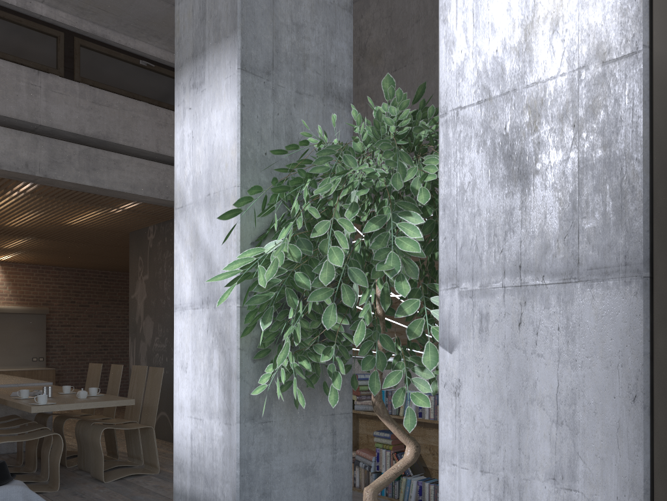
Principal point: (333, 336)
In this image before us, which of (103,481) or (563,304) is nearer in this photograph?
(563,304)

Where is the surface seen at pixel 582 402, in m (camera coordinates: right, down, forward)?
(0.43, 0.11, 0.98)

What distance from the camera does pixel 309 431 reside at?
1930 millimetres

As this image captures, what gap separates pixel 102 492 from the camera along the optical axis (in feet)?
18.4

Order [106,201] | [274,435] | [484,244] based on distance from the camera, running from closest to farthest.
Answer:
[484,244] → [274,435] → [106,201]

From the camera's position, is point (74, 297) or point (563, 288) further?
point (74, 297)

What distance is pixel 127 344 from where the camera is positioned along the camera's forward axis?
1493 cm

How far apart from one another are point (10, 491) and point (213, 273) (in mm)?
3177

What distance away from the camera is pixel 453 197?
3.84 feet

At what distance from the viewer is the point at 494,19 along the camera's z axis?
3.63 feet

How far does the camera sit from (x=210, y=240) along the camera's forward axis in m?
1.85

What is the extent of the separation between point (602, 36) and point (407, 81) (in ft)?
16.7

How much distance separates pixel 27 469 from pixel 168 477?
1.78 m

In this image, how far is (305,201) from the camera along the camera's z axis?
153cm

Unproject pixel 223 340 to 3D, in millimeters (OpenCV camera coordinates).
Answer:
(-344, 11, 1791)

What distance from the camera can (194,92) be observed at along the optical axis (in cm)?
193

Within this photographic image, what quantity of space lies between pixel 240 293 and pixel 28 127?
584 centimetres

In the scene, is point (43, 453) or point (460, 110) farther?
point (43, 453)

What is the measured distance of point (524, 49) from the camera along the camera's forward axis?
41.7 inches

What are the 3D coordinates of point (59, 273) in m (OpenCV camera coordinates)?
(-6.60, -1.53, 13.77)

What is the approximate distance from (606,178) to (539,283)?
204mm

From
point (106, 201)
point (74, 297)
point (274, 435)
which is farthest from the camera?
point (74, 297)

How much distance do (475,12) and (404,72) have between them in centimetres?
493
